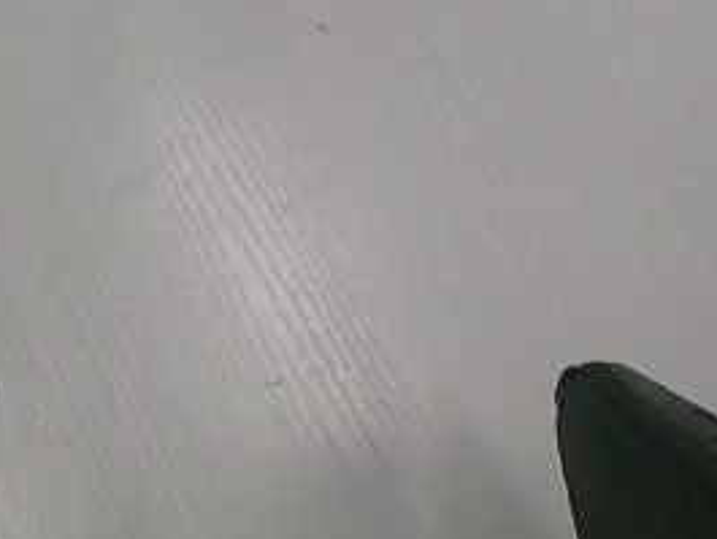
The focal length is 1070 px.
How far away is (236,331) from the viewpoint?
0.283 meters

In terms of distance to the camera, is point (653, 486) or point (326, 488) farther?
point (326, 488)

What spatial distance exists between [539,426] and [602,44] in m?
0.106

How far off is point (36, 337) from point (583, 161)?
0.155 metres

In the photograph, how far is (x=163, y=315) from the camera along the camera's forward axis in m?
0.283

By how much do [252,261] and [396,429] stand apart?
0.191ft

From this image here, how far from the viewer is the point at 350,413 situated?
11.04 inches

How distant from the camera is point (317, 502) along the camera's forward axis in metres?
0.276

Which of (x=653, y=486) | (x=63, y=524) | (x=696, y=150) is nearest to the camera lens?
(x=653, y=486)

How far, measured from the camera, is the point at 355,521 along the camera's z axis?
0.276 m

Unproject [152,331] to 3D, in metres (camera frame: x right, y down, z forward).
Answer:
(-0.055, 0.017, 0.282)

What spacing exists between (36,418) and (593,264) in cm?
15.3

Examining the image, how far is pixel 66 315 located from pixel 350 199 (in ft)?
0.270

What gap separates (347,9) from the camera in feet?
0.978

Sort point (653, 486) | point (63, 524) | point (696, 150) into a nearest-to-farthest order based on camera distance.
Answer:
point (653, 486) → point (63, 524) → point (696, 150)

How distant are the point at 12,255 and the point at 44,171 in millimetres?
25

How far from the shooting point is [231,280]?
11.21 inches

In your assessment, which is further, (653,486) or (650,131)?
(650,131)

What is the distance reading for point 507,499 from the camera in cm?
27.8

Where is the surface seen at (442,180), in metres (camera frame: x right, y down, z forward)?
(0.022, -0.024, 0.292)

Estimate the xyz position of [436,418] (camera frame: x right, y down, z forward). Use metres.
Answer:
(0.020, 0.039, 0.281)

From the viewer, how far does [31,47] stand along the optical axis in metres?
0.293
